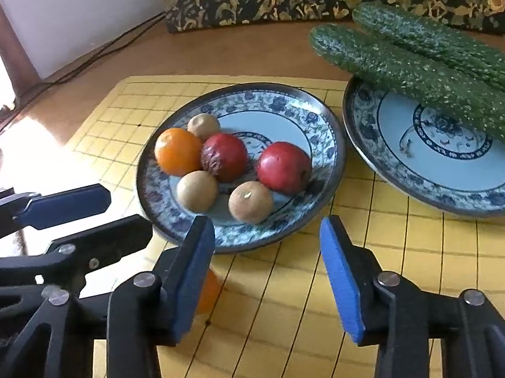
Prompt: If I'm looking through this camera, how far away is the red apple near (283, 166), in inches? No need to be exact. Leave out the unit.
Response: 6

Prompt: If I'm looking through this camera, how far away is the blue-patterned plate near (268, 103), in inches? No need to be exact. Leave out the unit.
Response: 9

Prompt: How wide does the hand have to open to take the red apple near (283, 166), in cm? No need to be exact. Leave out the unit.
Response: 3

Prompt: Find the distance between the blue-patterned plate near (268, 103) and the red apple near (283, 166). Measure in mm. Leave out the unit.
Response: 89

